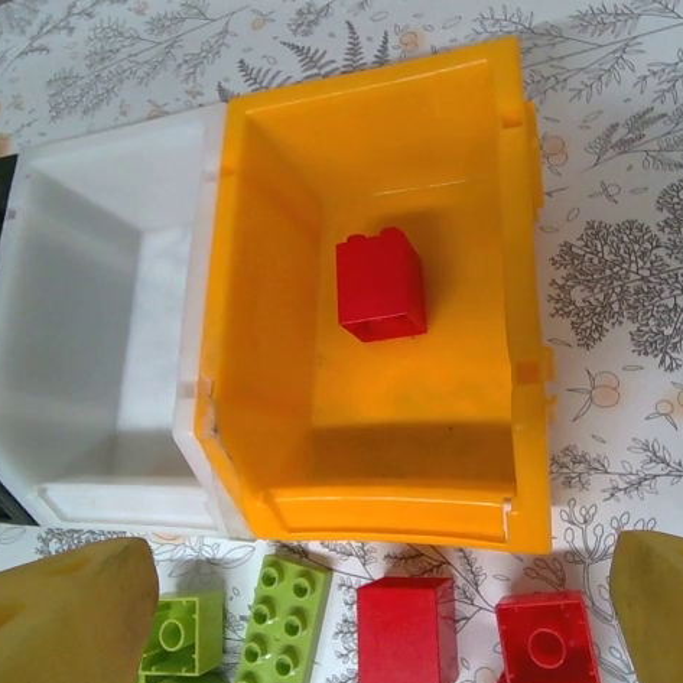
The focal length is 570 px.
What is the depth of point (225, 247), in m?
0.217
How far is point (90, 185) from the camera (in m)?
0.283
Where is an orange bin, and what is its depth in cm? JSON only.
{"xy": [335, 436], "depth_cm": 26.3}
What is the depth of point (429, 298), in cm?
26.6
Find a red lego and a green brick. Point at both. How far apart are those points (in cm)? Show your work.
Red lego: pixel (380, 277), depth ~ 24.0 cm
Green brick: pixel (290, 595), depth ~ 24.3 cm
Offset across the image ~ 14.3 cm
Depth offset = 24.3 - 24.0 = 0.3 cm
Total distance = sqrt(offset across the image**2 + depth offset**2) = sqrt(14.3**2 + 0.3**2) = 14.3 cm
